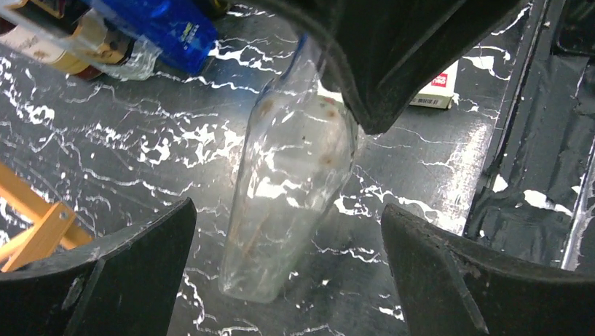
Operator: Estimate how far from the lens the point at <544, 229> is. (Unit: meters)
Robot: 0.263 meters
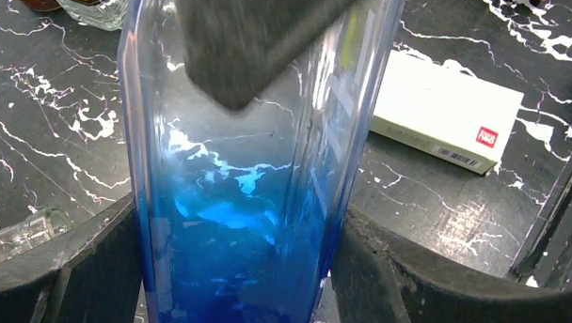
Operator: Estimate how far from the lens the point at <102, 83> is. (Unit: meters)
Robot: 0.352 meters
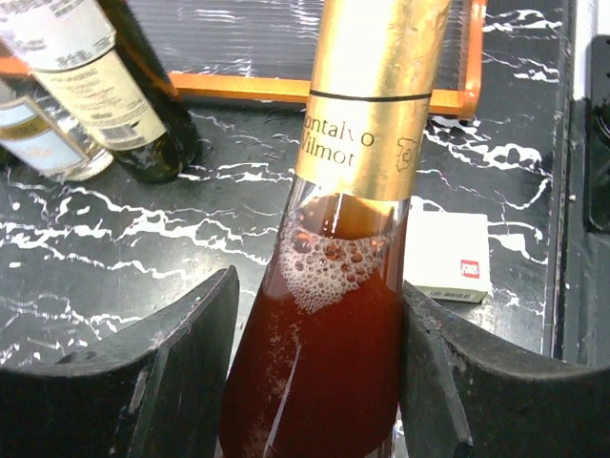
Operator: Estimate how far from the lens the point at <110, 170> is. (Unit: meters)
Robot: 0.379 meters
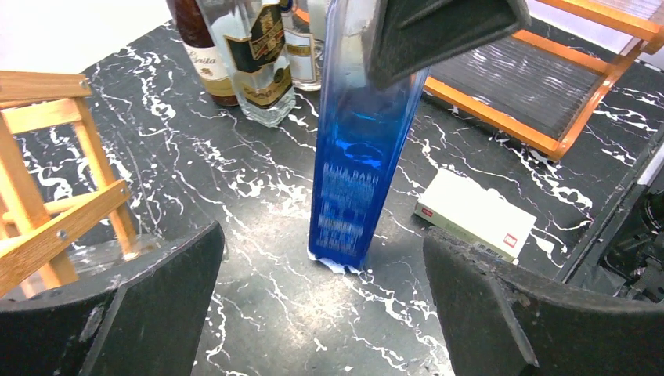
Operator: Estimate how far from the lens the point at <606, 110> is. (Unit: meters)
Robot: 0.458 meters
